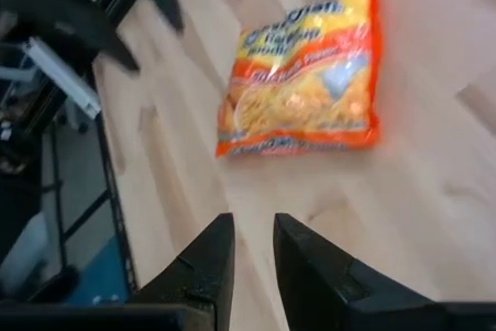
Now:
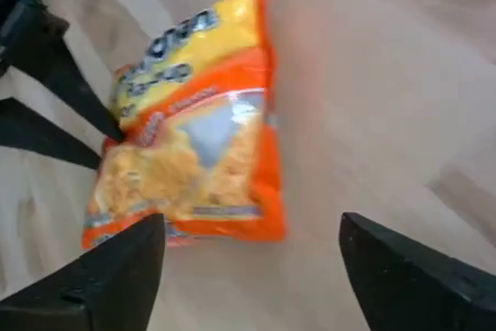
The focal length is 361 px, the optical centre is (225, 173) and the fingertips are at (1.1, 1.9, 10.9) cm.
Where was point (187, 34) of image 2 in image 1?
[319, 12]
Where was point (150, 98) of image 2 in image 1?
[288, 47]
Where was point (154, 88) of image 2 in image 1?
[292, 41]
